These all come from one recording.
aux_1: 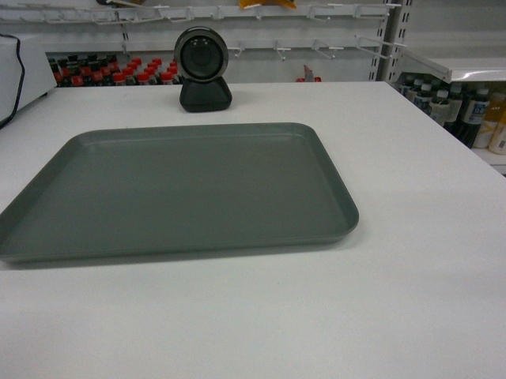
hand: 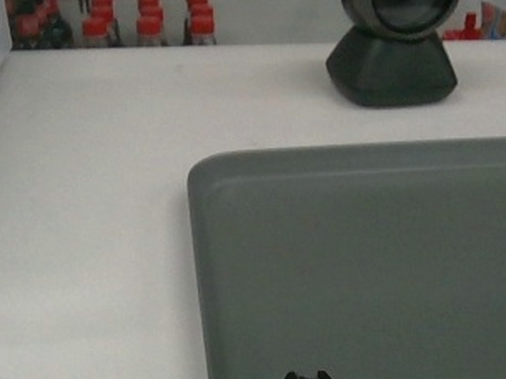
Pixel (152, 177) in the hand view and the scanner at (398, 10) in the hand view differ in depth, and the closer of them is pixel (152, 177) in the hand view.
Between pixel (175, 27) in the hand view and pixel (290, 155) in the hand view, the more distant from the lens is pixel (175, 27) in the hand view.
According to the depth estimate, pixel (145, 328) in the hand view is 0.303 meters from the camera.
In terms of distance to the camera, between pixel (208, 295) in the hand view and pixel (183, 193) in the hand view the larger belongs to pixel (183, 193) in the hand view.
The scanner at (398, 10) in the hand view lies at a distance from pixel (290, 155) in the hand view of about 0.180 meters.
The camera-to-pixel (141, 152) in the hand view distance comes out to 0.470 meters.
